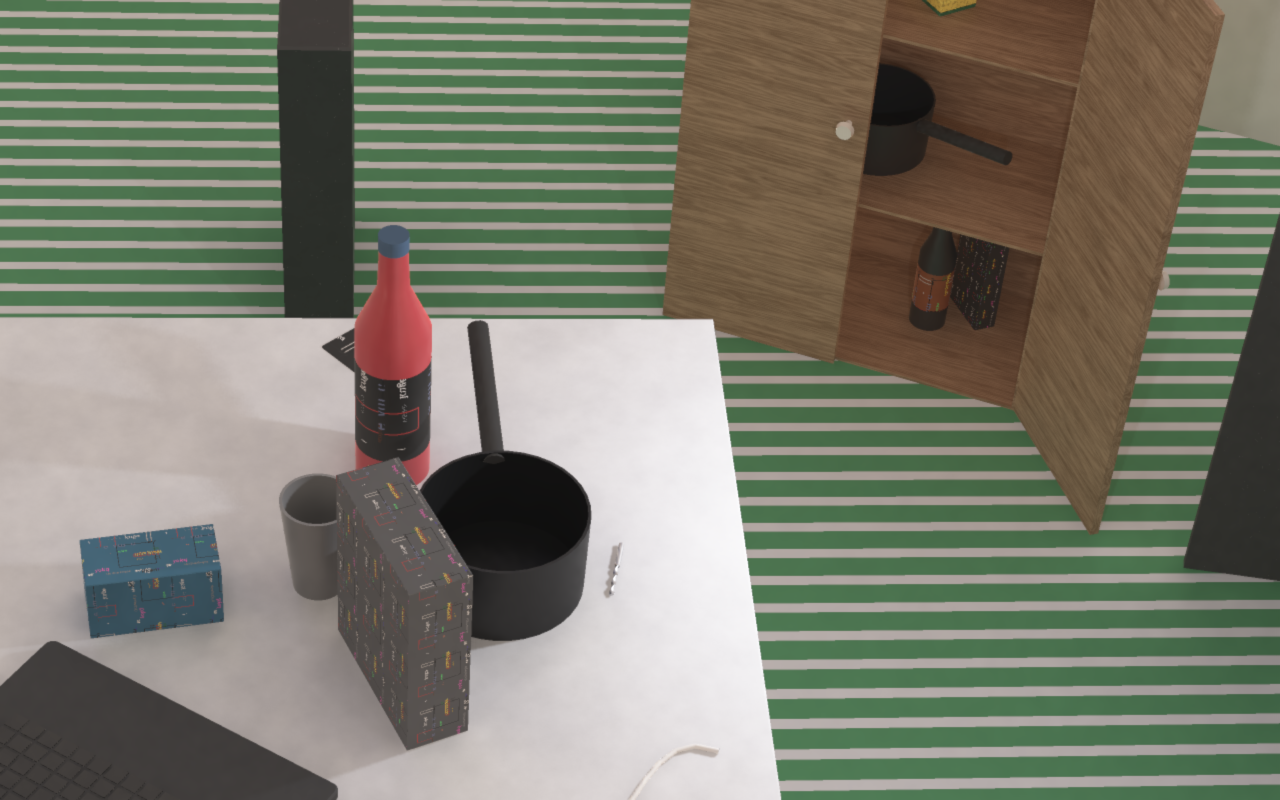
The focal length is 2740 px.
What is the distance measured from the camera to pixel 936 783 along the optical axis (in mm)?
3725

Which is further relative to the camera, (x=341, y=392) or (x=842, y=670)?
(x=842, y=670)

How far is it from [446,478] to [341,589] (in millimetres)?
171

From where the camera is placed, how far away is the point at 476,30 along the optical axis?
500.6 cm

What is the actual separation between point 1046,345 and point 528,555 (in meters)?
1.625

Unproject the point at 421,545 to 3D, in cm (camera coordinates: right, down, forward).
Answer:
(-19.4, 12.9, 243.1)

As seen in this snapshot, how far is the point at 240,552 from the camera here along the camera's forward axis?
269.8cm

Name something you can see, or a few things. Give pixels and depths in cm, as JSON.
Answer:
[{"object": "box", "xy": [152, 580], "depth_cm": 256.8}, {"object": "cup", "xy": [311, 534], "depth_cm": 258.4}]

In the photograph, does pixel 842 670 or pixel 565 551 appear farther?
pixel 842 670

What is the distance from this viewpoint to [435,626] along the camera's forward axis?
242.8 centimetres

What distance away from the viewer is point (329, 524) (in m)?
2.577

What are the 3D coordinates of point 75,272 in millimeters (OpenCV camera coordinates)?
(-911, -206, 4418)

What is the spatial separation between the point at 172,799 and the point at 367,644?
0.763 feet

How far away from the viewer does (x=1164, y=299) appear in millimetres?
4546

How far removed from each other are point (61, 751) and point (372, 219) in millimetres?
2184

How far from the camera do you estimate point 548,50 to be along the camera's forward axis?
16.316 feet

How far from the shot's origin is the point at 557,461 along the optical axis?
2.826 m

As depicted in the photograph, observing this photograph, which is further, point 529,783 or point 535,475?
point 535,475
